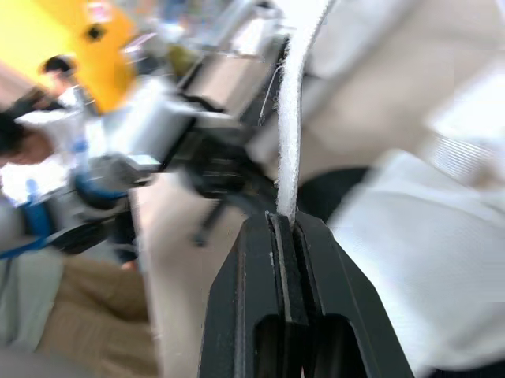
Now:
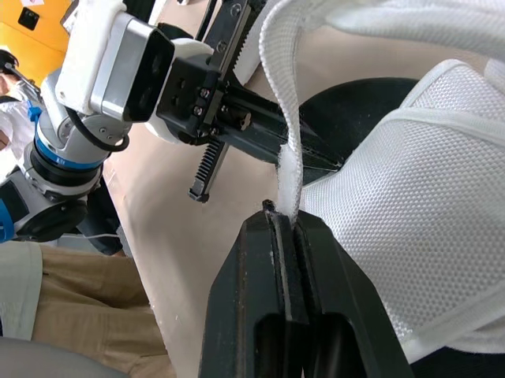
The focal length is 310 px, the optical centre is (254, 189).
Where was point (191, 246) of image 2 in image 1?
[196, 282]
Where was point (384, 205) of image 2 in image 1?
hidden
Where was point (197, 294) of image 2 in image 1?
[193, 328]
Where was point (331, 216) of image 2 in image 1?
hidden
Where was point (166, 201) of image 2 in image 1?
[182, 235]
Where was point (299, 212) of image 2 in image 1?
on the gripper
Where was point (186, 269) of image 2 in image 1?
[188, 303]
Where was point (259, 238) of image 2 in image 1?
on the gripper
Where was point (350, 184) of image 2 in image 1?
hidden
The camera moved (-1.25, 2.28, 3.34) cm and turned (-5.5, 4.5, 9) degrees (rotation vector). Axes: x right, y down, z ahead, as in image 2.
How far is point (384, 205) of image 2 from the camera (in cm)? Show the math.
Match in image 1: hidden, so can't triangulate
Depth: about 12.0 cm
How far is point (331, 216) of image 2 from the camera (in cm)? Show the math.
Match in image 1: hidden, so can't triangulate
Depth: about 13.6 cm
